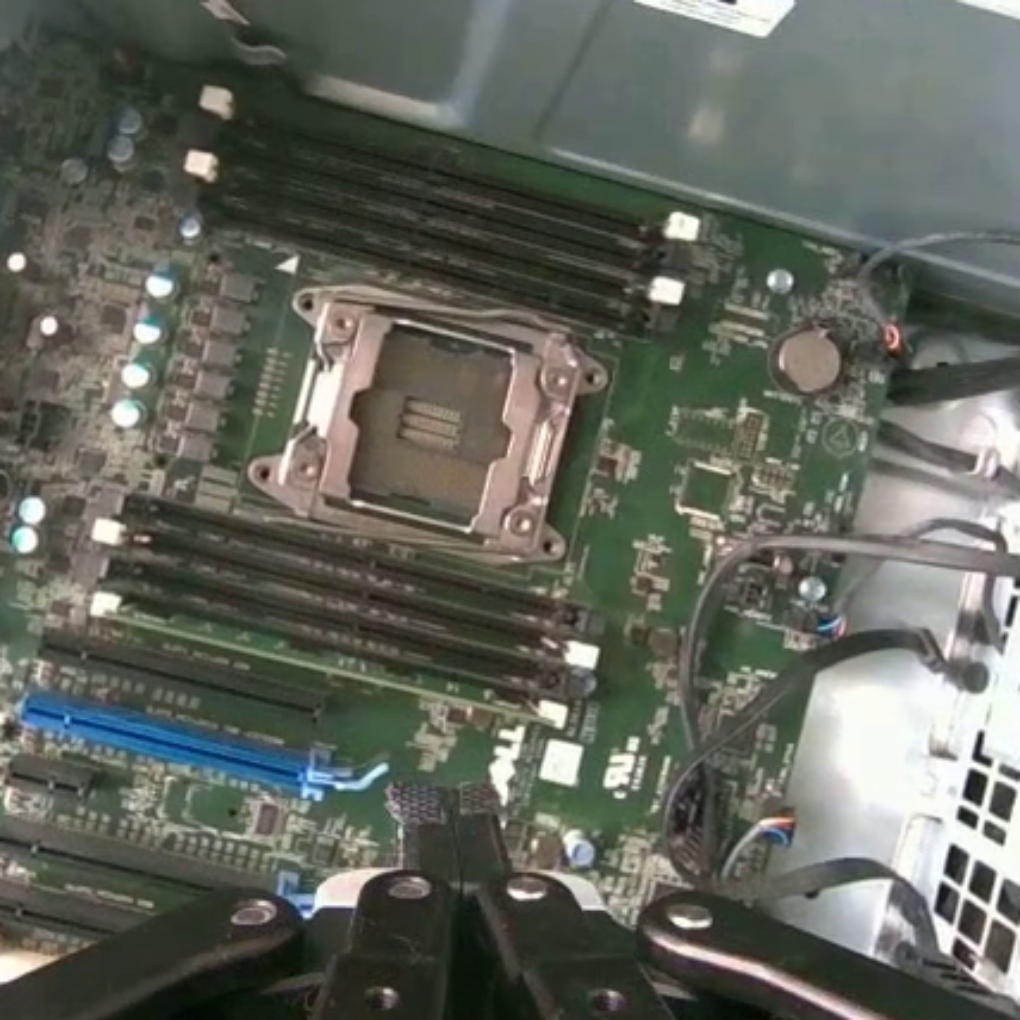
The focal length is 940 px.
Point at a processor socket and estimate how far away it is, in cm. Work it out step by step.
Pixel: (432, 408)
Endpoints: (304, 392), (559, 453)
Size in pixels = sqrt((559 - 304)^2 + (453 - 392)^2) = 262 px
Actual size ≈ 8.4 cm
Distance from the camera = focal length * actual size / size in pixels = 940 * 8.4 / 262 = 30.1 cm
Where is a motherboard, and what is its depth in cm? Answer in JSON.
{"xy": [363, 432], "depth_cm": 30.0}
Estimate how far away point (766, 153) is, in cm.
26.3
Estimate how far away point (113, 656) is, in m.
0.291
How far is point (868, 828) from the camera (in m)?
0.325
